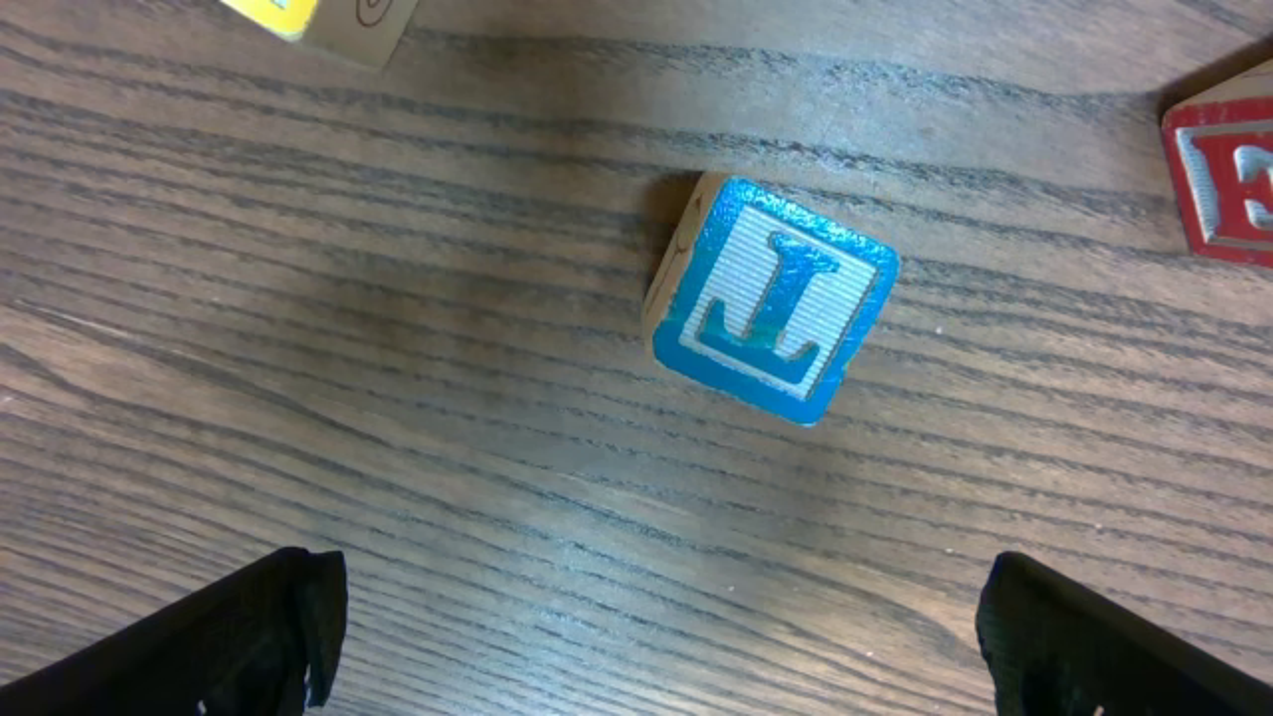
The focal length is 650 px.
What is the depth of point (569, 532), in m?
0.139
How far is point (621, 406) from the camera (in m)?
0.131
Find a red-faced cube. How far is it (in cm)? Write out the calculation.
Location: (1224, 179)
Edges: (1217, 86), (1217, 257)
Size in pixels = 257 − 86 = 171 px
True size ≈ 3.0 cm
Depth = focal length × true size ÷ size in pixels = 650 × 3.0 ÷ 171 = 11.4 cm
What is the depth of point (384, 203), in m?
0.120
